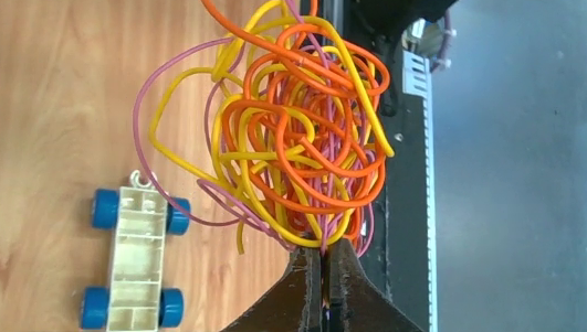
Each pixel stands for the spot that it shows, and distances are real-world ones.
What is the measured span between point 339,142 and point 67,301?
26.8 cm

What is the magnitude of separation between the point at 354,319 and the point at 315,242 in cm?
4.5

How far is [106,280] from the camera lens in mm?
334

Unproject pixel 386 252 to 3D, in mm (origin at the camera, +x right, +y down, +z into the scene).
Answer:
(90, 83, 450)

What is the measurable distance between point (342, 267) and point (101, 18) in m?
0.33

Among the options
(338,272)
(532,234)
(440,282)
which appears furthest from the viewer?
(532,234)

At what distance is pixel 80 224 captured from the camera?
335 millimetres

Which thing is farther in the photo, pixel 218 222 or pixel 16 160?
pixel 218 222

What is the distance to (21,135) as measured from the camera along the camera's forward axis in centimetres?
33.0

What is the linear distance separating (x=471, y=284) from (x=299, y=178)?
439 mm

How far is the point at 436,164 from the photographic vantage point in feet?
1.67

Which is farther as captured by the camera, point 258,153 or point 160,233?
point 160,233

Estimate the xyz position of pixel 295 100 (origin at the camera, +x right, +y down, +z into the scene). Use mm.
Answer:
(1, -17, 126)

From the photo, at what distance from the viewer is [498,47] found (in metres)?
0.61

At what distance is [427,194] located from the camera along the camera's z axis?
491 mm

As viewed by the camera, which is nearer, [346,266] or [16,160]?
[346,266]

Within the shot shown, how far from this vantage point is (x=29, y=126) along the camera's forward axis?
0.33m

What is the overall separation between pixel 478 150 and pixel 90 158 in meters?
0.41

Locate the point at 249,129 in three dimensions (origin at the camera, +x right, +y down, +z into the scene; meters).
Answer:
(-0.011, -0.009, 0.126)

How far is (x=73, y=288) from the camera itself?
32.3 centimetres

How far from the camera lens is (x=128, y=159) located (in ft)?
1.18

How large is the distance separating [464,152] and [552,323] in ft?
0.79

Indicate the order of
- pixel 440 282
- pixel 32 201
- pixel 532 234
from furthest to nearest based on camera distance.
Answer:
pixel 532 234, pixel 440 282, pixel 32 201
